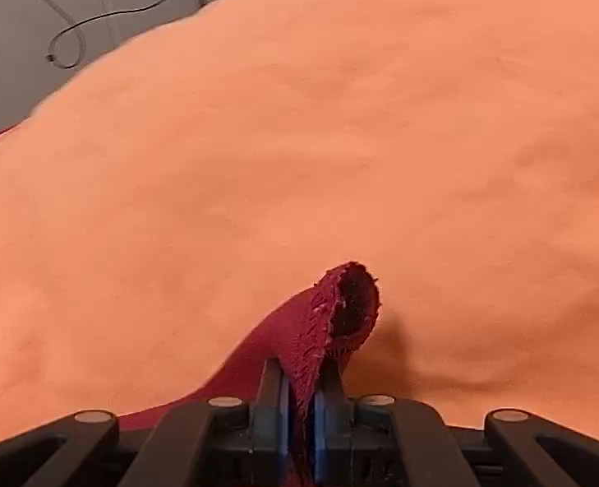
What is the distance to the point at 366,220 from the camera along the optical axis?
20.2 centimetres

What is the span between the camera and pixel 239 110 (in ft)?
0.825

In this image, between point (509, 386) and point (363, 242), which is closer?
point (509, 386)

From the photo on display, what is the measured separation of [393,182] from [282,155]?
0.052 metres

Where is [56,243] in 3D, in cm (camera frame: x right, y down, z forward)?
(-11.7, 0.1, 27.7)

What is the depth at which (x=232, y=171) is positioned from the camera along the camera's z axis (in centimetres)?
24.4

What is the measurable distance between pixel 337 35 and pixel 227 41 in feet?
0.190

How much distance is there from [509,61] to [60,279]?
0.210 meters

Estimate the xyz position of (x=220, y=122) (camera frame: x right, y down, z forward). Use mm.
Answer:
(-34, -51, 255)

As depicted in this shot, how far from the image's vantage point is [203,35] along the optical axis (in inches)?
11.15

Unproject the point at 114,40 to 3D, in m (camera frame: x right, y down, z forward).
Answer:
(-0.507, -0.552, 1.554)

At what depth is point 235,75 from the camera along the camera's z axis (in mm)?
259

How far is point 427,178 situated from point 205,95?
4.61 inches

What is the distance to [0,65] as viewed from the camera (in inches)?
56.27

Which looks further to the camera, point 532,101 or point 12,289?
point 12,289

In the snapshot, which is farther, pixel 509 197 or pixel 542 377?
pixel 509 197

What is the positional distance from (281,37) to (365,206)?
0.096m

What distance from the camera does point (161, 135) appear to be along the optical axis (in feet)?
0.884

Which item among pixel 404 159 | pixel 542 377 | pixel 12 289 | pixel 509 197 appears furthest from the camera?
pixel 12 289

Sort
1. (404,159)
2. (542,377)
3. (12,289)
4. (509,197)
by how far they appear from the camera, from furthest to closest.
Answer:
(12,289), (404,159), (509,197), (542,377)

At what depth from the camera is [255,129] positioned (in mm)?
244

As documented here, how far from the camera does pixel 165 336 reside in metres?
0.233

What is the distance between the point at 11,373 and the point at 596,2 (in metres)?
0.272
